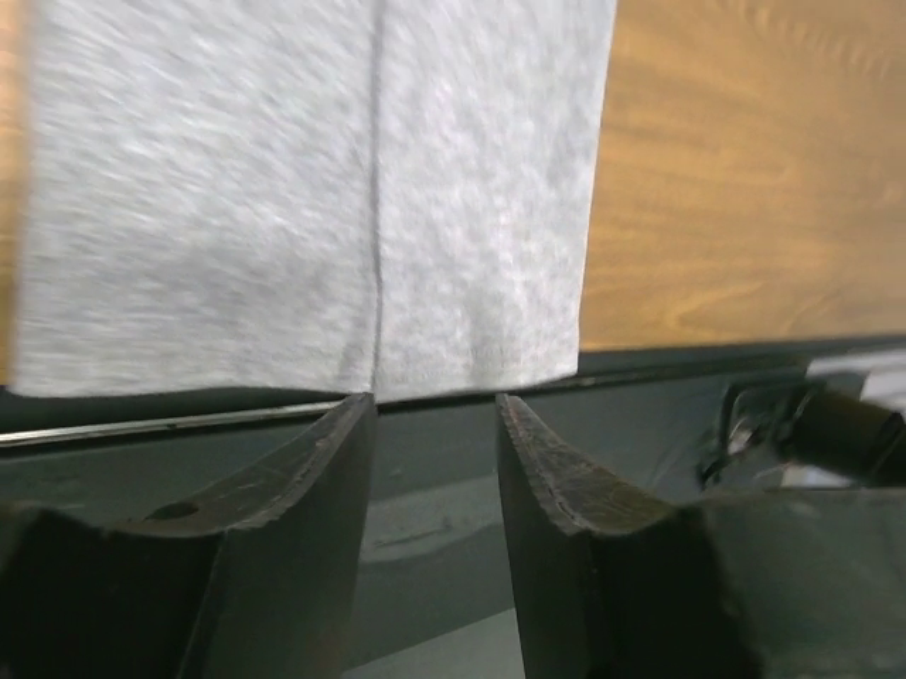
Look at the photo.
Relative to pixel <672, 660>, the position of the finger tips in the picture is higher.
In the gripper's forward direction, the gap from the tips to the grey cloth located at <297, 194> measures 8 cm.
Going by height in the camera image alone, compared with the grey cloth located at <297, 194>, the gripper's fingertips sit lower.
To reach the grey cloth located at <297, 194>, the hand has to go left.
